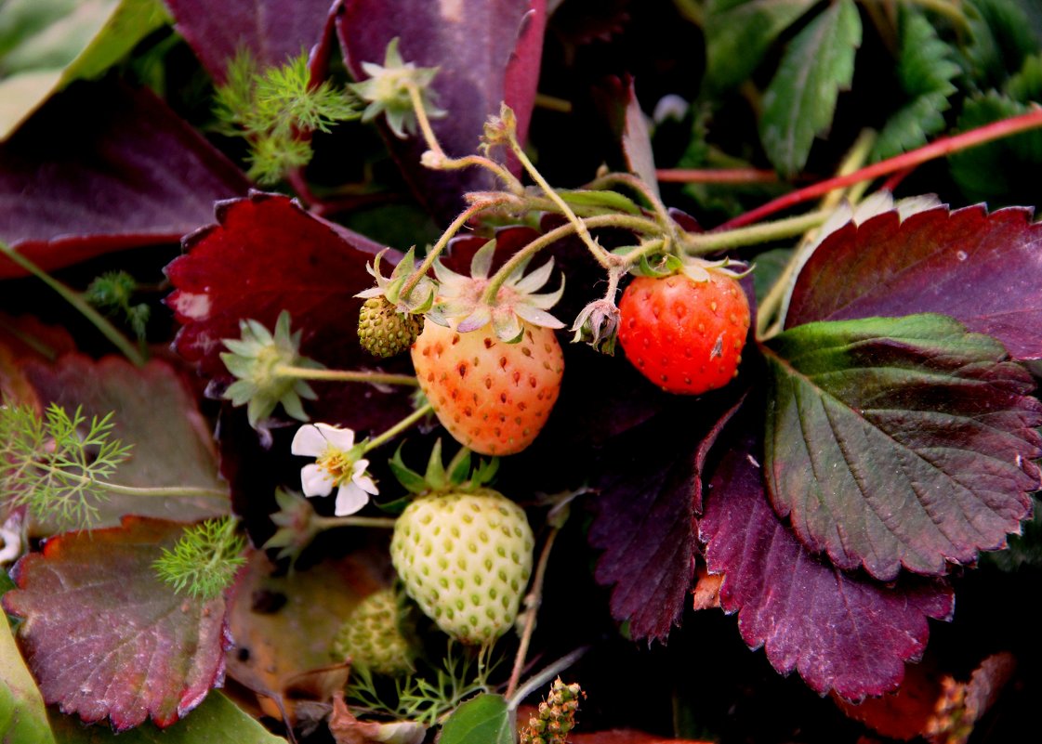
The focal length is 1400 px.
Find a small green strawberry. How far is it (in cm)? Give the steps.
Location: (462, 552)
Endpoints: (435, 448), (489, 643)
Size in the image = sqrt((489 - 435)^2 + (643 - 448)^2) = 202 px
Real size ≈ 3.5 cm
Distance from the camera = focal length * real size / size in the image = 1400 * 3.5 / 202 = 24.3 cm
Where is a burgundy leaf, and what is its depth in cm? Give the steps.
Location: (810, 593)
Endpoints: (705, 506), (903, 674)
Size in the image = sqrt((903 - 705)^2 + (674 - 506)^2) = 260 px
Real size ≈ 4.2 cm
Distance from the camera = focal length * real size / size in the image = 1400 * 4.2 / 260 = 22.6 cm
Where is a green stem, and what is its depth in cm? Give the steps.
Location: (564, 233)
Endpoints: (489, 281), (653, 221)
Size in the image = sqrt((653 - 489)^2 + (281 - 221)^2) = 175 px
Real size ≈ 2.7 cm
Distance from the camera = focal length * real size / size in the image = 1400 * 2.7 / 175 = 21.6 cm
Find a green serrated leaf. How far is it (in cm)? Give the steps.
Location: (919, 87)
Endpoints: (904, 151), (930, 25)
Size in the image = sqrt((930 - 904)^2 + (151 - 25)^2) = 129 px
Real size ≈ 2.5 cm
Distance from the camera = focal length * real size / size in the image = 1400 * 2.5 / 129 = 27.1 cm
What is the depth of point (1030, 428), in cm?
21.7
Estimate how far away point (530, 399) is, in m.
0.227
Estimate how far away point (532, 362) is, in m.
0.225
